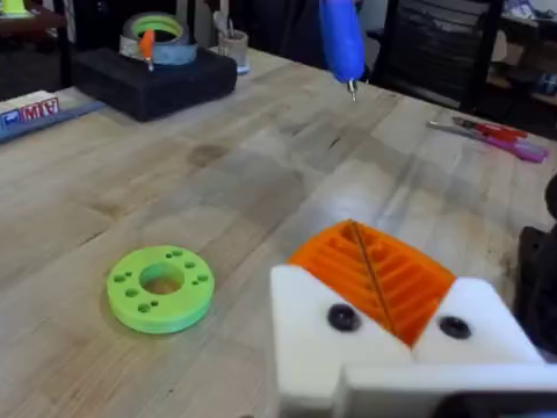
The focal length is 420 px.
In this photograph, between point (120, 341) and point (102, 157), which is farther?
point (102, 157)

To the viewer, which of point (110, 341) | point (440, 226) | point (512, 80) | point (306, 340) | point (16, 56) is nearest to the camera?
point (306, 340)

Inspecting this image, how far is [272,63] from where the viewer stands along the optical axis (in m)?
0.979

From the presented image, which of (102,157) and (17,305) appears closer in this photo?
(17,305)

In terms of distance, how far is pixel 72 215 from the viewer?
426mm

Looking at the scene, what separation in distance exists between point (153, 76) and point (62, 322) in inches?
16.29

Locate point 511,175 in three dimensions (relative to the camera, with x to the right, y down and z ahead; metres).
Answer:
(0.360, -0.051, 0.682)

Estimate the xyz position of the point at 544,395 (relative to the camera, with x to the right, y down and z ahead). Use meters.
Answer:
(0.053, 0.037, 0.087)

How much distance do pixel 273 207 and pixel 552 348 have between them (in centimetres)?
29.7

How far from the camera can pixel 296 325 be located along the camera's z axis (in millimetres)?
110

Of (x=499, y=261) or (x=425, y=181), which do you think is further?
(x=425, y=181)

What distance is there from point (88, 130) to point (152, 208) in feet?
0.669

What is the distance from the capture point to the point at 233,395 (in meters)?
0.299

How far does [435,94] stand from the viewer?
1616 millimetres

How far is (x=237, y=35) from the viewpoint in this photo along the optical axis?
855 millimetres

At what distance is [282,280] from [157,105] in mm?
554

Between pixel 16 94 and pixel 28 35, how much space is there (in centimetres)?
82.7

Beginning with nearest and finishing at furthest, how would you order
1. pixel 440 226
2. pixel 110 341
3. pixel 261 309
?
1. pixel 110 341
2. pixel 261 309
3. pixel 440 226

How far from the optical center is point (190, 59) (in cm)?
69.3

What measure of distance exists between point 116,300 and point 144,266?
43 mm

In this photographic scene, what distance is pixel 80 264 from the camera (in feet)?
1.223

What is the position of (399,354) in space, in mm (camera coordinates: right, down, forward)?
(29, 35, 104)

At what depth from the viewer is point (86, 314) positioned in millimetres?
331
